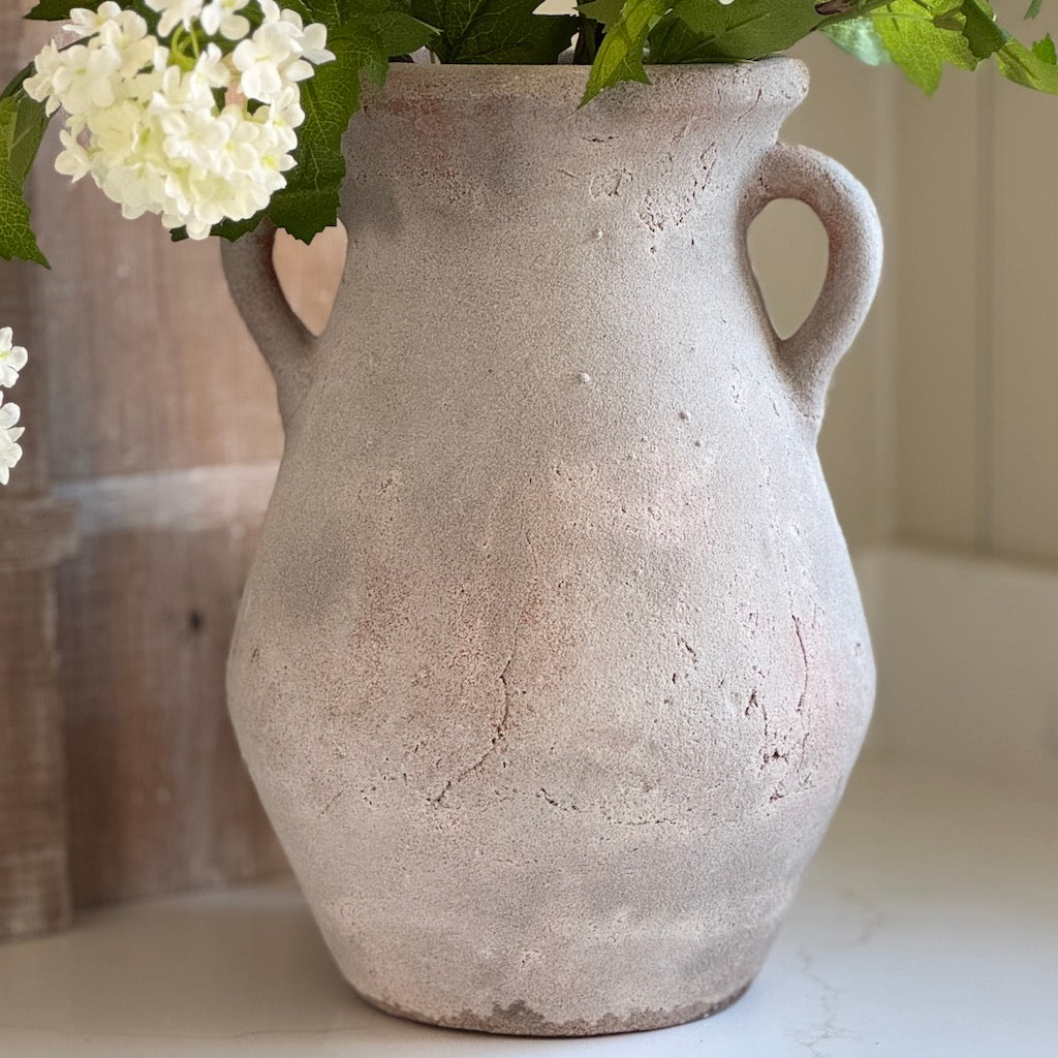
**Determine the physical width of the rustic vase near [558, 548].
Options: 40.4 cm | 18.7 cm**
18.7 cm

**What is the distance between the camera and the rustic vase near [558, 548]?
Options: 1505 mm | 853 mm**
853 mm

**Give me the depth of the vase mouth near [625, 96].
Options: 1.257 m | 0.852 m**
0.852 m

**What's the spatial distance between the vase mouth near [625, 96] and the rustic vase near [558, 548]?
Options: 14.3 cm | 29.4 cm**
14.3 cm

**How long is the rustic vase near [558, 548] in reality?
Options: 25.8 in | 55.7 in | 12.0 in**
12.0 in

